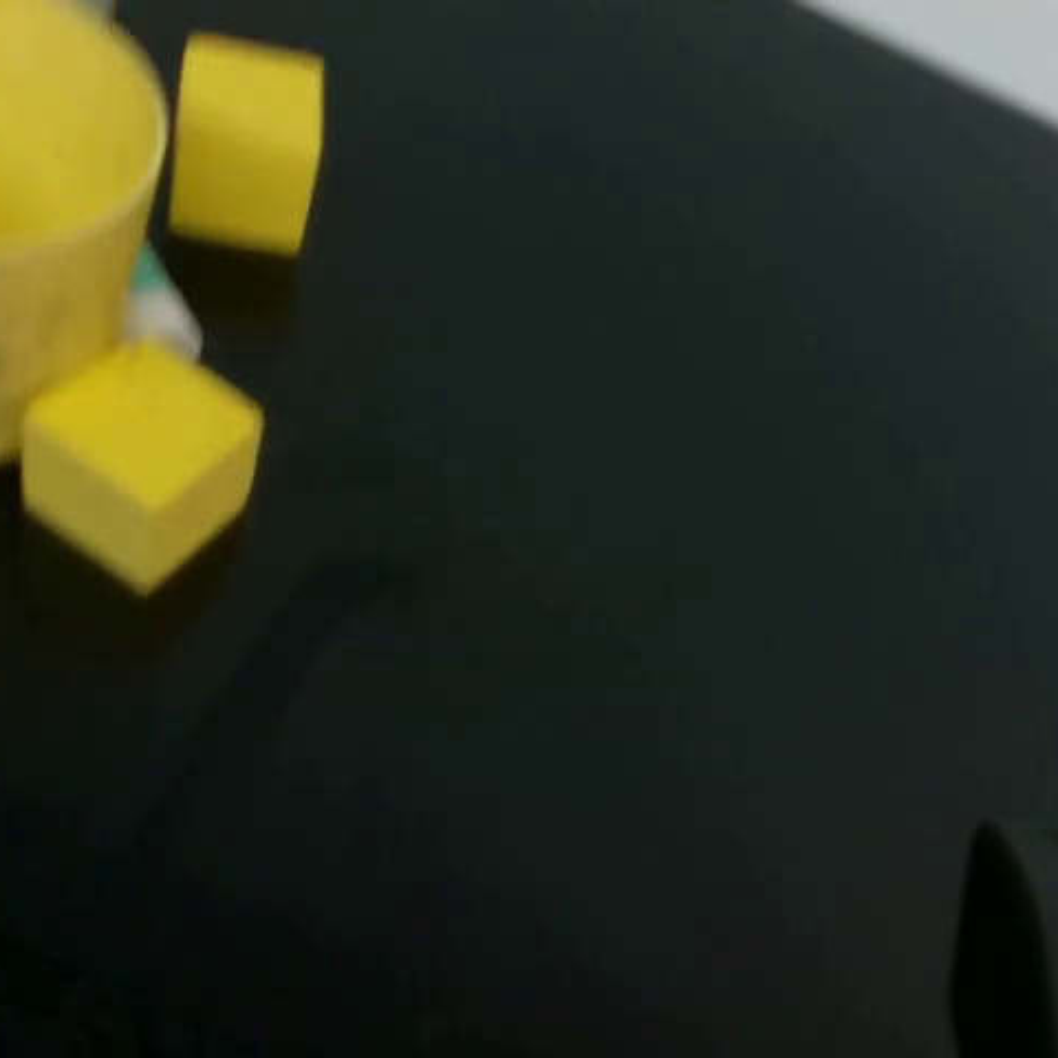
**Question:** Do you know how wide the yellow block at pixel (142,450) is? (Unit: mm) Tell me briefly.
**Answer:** In reality, the yellow block at pixel (142,450) is 50 millimetres wide.

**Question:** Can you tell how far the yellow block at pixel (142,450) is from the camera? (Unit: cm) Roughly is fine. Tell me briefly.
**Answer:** The yellow block at pixel (142,450) is at a depth of 28 centimetres.

